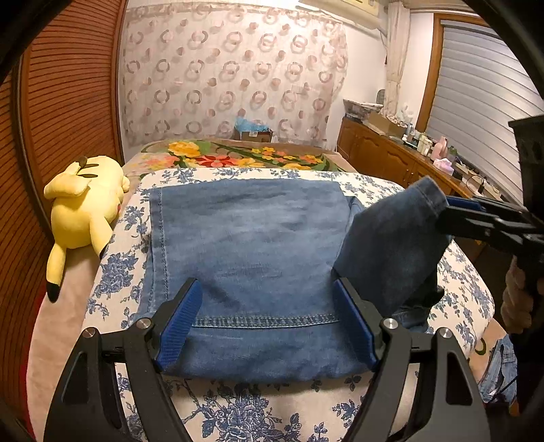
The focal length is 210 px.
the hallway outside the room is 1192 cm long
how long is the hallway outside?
1192 cm
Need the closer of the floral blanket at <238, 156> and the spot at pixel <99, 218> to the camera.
the spot at pixel <99, 218>
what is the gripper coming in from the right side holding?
it's holding up a raised part of the blue denim fabric.
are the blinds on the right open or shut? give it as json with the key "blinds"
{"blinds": "shut"}
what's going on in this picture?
a piece of blue denim is spread out on a floral-covered surface in a room while black grippers reach in, with a yellow plush toy off to the left and a wooden dresser to the right.
